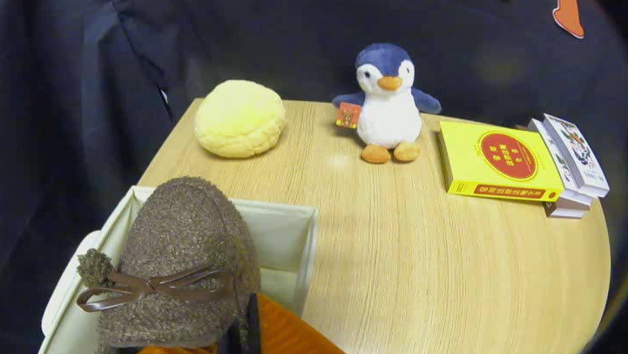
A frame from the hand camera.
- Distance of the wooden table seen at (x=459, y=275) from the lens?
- Somewhere near 0.367 metres.
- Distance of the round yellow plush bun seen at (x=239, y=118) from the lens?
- Somewhere near 0.441 metres.
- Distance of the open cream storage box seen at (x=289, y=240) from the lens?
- Somewhere near 0.274 metres.
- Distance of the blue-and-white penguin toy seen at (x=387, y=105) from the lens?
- Somewhere near 0.465 metres.
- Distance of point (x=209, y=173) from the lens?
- Somewhere near 0.486 metres.
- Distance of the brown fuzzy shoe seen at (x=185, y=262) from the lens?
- Somewhere near 0.123 metres.
